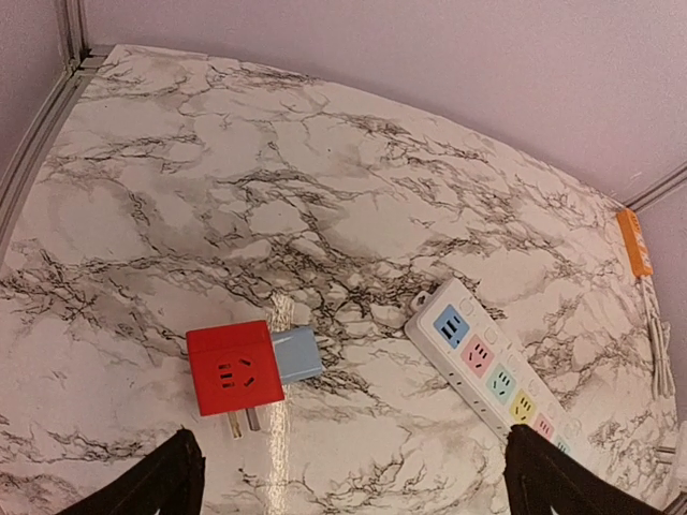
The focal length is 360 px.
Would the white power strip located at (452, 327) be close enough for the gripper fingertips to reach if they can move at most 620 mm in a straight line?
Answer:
yes
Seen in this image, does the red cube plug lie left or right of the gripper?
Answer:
left
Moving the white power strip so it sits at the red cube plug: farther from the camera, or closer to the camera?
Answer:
closer
